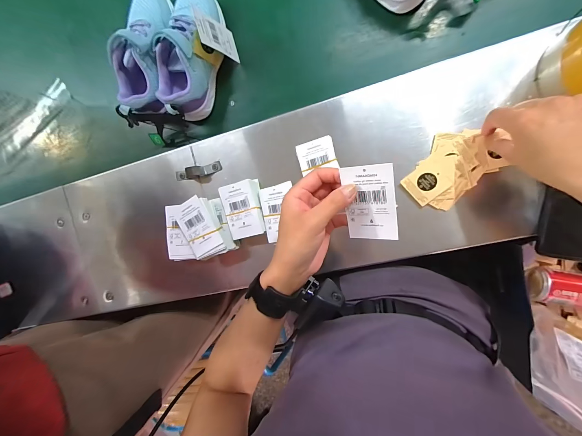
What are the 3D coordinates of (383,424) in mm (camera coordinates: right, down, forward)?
(71, 159, 195)

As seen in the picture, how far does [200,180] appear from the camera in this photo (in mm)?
398

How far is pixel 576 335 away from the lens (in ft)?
1.26

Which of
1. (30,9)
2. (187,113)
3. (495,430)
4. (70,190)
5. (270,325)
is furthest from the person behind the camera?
(30,9)

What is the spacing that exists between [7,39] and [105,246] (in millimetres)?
833

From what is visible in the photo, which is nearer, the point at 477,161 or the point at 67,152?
the point at 477,161

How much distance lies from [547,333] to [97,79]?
812 millimetres

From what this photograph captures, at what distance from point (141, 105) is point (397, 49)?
372 mm

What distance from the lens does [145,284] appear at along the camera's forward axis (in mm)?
733

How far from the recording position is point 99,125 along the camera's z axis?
0.46 metres

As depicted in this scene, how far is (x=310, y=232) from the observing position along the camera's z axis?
237 millimetres

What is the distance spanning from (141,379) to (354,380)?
0.35m

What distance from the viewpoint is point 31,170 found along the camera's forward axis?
548mm

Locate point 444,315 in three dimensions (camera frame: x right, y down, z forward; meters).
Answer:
(0.201, 0.128, 0.334)

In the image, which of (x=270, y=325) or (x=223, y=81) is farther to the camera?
(x=223, y=81)

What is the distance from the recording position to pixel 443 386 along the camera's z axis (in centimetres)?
22.6

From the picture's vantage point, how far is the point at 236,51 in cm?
38.5

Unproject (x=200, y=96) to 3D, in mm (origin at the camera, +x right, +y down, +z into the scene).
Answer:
(-134, -179, 375)

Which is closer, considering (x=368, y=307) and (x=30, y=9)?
(x=368, y=307)

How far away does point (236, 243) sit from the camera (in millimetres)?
387

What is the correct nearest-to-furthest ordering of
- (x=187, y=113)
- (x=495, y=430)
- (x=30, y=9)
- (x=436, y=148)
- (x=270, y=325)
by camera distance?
(x=495, y=430) < (x=270, y=325) < (x=436, y=148) < (x=187, y=113) < (x=30, y=9)

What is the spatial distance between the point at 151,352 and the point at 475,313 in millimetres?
510

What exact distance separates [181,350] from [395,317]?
0.38m
